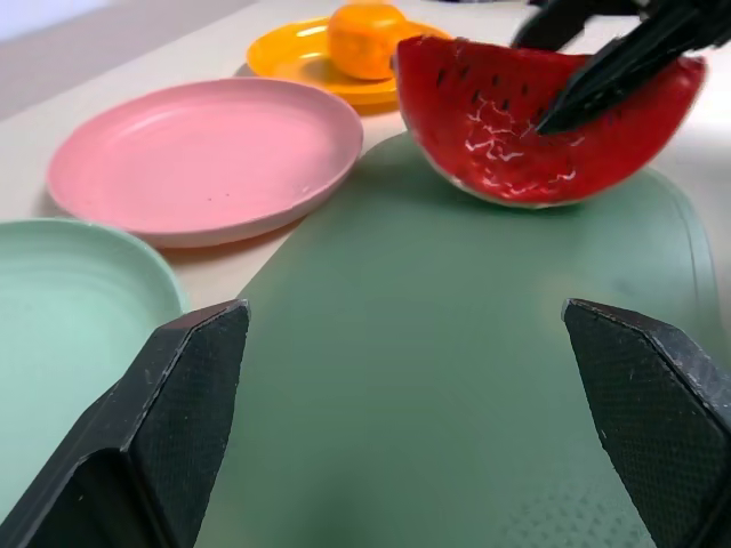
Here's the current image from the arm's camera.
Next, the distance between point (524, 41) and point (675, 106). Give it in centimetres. 9.3 cm
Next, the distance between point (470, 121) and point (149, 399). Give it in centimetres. 22.7 cm
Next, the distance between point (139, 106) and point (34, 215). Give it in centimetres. 11.3 cm
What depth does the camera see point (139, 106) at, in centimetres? 33.2 cm
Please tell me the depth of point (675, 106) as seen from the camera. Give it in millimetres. 216 mm
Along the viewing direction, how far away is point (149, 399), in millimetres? 61 mm
